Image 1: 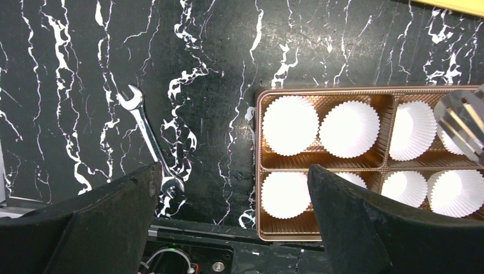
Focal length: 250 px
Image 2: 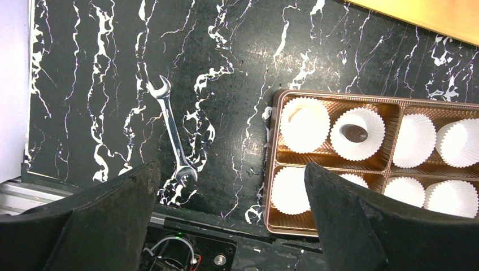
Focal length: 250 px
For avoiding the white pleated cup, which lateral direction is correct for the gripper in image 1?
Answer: left
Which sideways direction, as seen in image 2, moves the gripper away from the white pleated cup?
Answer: left
